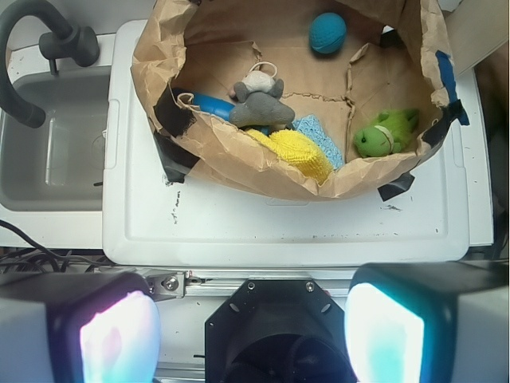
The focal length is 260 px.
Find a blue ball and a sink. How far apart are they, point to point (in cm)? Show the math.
Blue ball: at (327, 33), depth ≈ 26.4 cm
Sink: at (51, 143), depth ≈ 36.9 cm
Difference across the image ≈ 38.1 cm
Depth difference = 36.9 − 26.4 = 10.5 cm
Total distance = √(difference across the image² + depth difference²) = √(38.1² + 10.5²) = 39.5 cm
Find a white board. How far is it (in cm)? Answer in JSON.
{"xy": [278, 228], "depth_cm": 27.9}
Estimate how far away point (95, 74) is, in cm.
32.4
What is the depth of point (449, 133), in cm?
28.2
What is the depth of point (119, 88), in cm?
30.0
